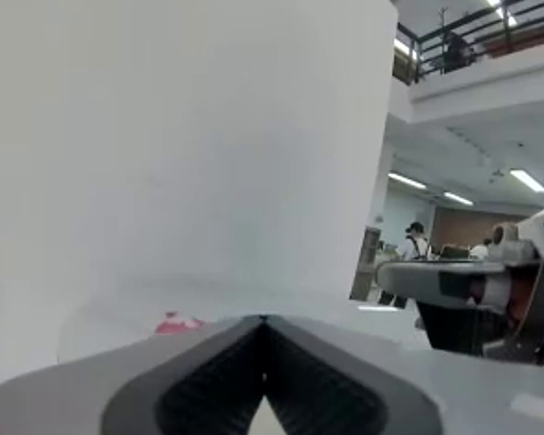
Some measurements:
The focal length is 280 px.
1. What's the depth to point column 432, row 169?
4.940 metres
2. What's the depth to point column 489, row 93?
2.130 metres
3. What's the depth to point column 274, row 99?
0.839 metres
